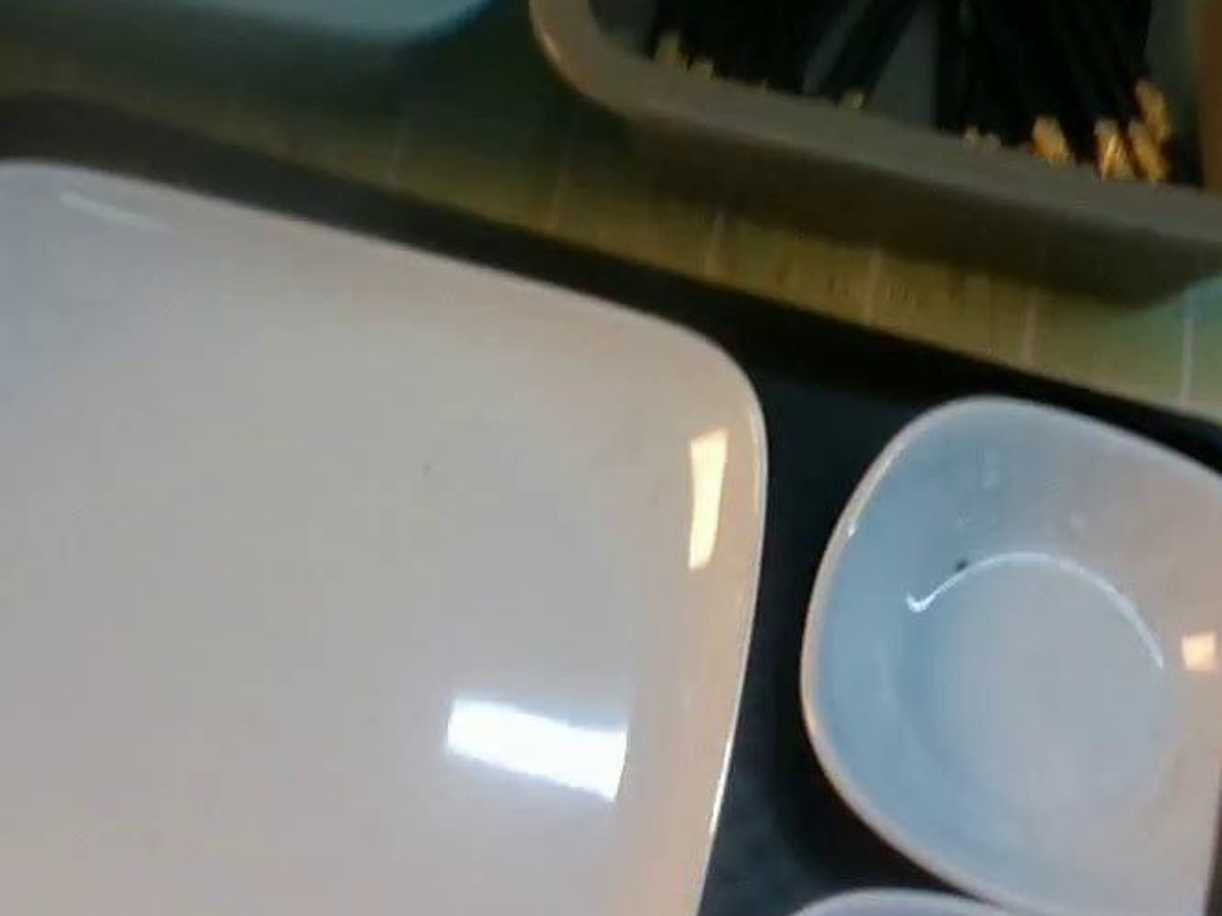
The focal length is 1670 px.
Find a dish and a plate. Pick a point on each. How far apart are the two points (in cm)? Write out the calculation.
Dish: at (1057, 653), depth ≈ 44.9 cm
Plate: at (152, 633), depth ≈ 41.8 cm
Gap in the image plane ≈ 23.2 cm
Depth gap = 44.9 - 41.8 = 3.1 cm
Straight-line distance = √(gap in the image plane² + depth gap²) = √(23.2² + 3.1²) = 23.4 cm
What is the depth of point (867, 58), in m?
0.51
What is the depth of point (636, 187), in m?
0.49
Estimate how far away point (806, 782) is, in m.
0.43
